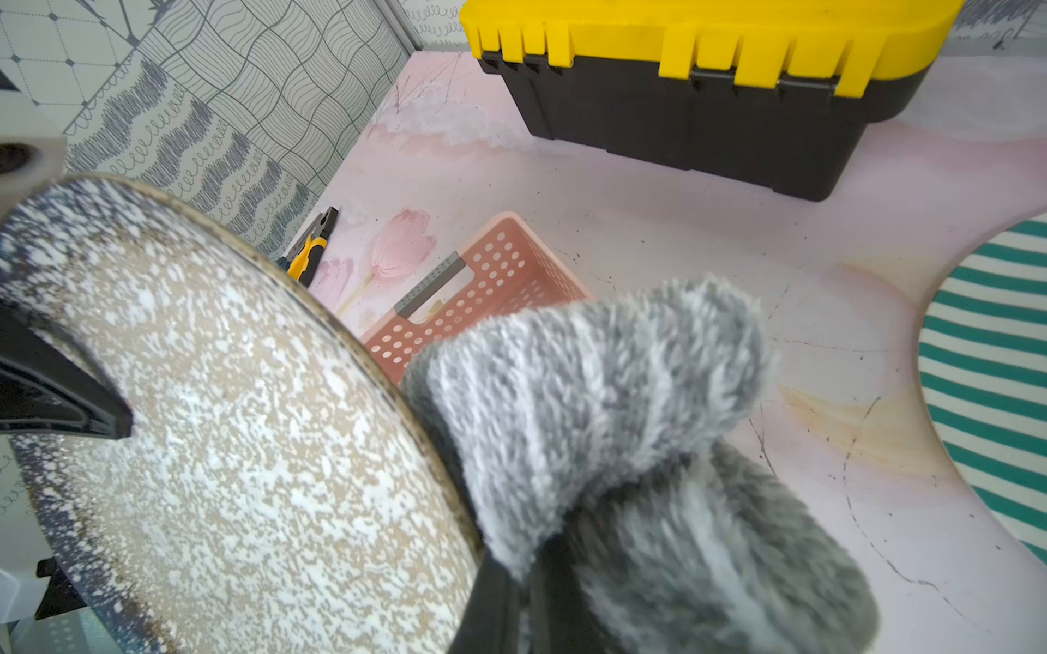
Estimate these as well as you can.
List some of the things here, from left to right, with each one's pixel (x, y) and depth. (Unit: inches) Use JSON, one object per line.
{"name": "yellow and black pliers", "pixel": [302, 261], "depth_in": 22.4}
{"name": "pink plastic basket", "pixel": [513, 271], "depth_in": 15.2}
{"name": "black and yellow toolbox", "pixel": [779, 95], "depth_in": 9.0}

